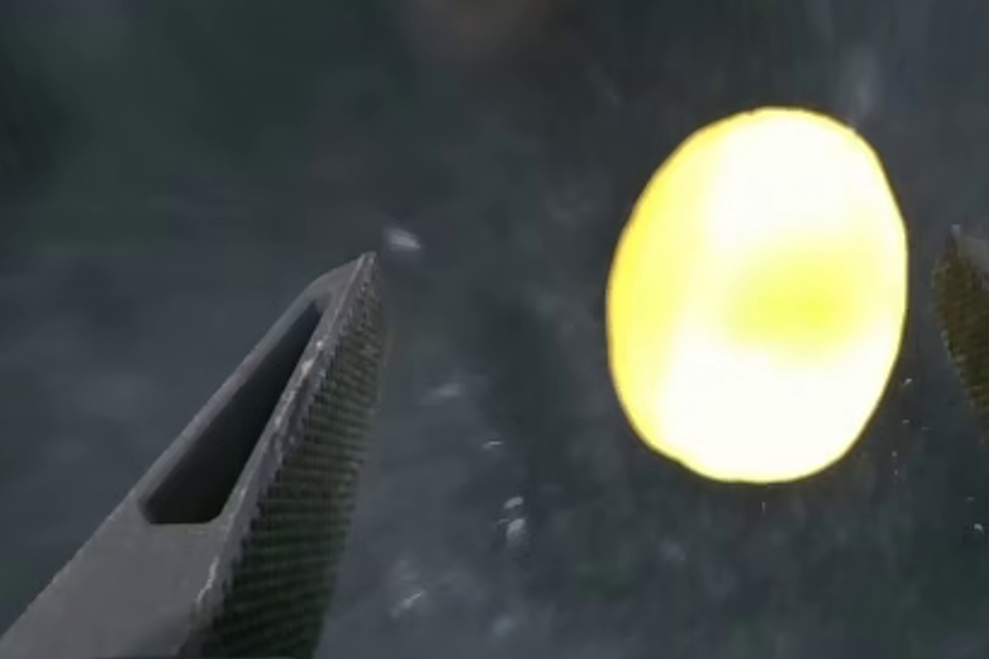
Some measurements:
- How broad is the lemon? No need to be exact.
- 0.06 m.
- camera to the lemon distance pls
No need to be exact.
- 0.16 m.
